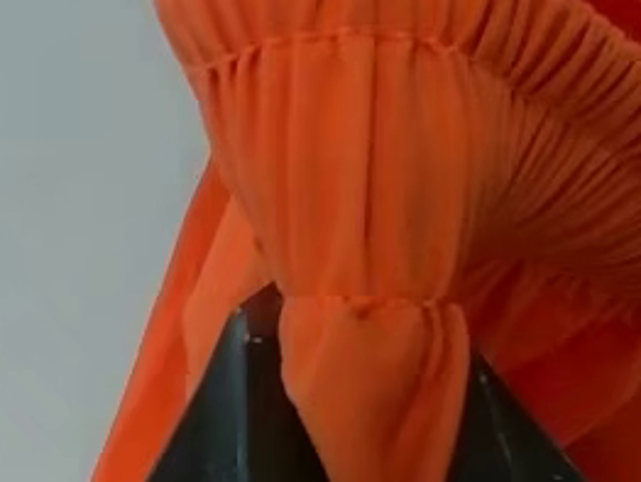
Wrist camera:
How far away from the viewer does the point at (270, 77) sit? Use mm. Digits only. 67
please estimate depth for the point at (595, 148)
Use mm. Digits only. 81
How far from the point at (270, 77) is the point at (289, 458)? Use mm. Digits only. 26
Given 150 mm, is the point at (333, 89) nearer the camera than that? Yes
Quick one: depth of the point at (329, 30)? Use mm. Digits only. 67
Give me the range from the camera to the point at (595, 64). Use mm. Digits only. 74
